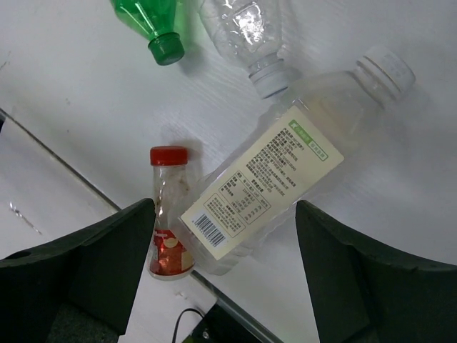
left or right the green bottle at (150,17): left
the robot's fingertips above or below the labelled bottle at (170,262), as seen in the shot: above
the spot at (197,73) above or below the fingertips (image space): above
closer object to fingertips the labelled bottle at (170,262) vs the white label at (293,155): white label
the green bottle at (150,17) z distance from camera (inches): 10.0
